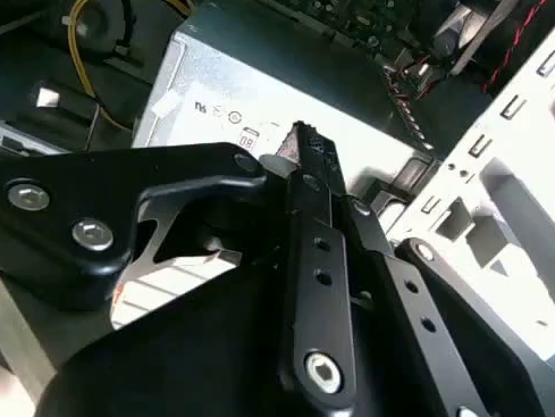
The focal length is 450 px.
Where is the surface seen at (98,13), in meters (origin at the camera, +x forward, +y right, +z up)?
(0.335, -0.138, 0.151)

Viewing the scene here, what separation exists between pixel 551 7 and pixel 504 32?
19 millimetres

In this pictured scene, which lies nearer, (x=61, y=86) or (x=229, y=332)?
(x=229, y=332)

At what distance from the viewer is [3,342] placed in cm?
7.8

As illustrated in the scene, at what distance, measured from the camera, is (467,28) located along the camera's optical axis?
0.233 meters

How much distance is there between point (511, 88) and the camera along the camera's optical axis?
190mm

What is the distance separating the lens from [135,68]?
360 mm

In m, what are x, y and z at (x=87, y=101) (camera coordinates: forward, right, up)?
(0.219, -0.094, 0.053)

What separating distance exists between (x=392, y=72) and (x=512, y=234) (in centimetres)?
19.6

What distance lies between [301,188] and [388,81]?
0.230 meters

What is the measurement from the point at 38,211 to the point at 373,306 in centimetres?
6.8

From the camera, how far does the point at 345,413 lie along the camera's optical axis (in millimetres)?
63

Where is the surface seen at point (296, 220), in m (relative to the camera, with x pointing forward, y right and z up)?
(0.100, 0.004, -0.003)

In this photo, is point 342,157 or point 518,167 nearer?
point 342,157

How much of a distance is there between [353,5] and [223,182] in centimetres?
26.2

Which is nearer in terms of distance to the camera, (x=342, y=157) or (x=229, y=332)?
(x=229, y=332)

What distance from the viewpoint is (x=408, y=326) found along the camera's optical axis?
3.30 inches

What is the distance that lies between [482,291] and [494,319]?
42.8 centimetres

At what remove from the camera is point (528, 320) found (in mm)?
518

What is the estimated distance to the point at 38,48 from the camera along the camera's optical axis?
0.322 metres

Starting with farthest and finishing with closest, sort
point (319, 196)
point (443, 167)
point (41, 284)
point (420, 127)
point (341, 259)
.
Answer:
point (420, 127) → point (443, 167) → point (319, 196) → point (341, 259) → point (41, 284)

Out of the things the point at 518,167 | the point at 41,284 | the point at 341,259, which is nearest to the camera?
the point at 41,284

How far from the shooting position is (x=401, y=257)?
0.399ft
